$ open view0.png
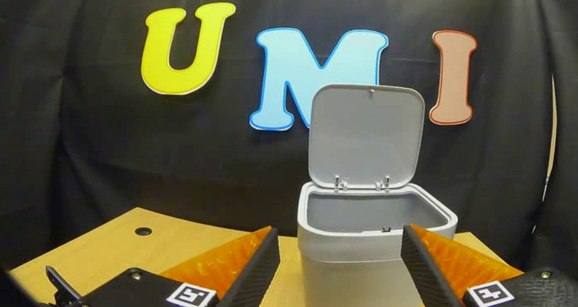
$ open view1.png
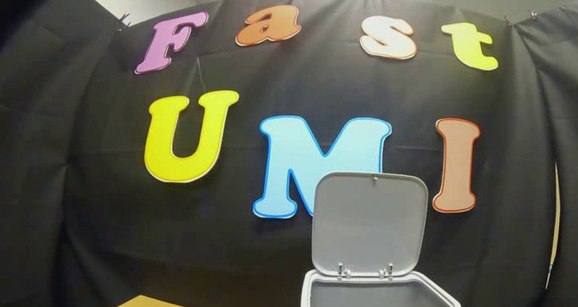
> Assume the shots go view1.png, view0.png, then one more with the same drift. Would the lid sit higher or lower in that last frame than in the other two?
higher
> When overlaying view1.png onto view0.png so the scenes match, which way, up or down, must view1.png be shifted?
up
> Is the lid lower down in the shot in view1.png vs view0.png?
yes
